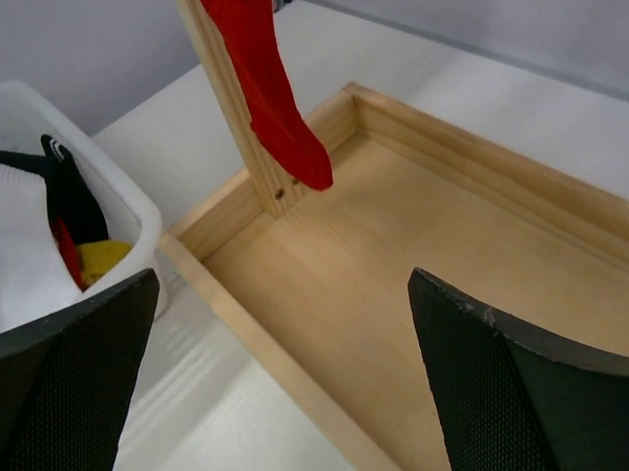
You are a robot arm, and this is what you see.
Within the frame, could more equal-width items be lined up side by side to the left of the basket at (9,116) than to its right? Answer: no
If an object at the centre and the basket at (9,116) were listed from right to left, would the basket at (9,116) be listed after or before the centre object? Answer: after
